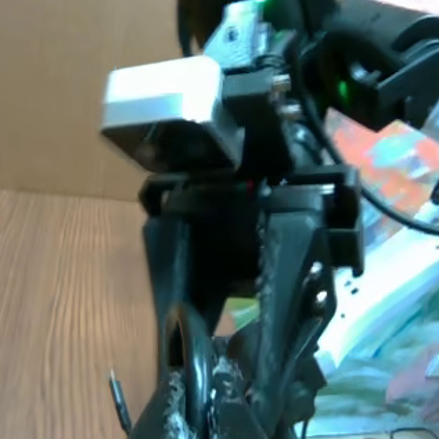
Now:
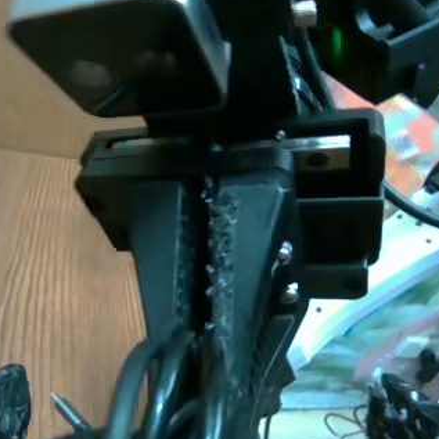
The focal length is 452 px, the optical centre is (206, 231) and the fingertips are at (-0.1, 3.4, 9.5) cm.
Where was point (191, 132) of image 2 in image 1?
[220, 181]
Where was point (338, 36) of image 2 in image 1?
[342, 82]
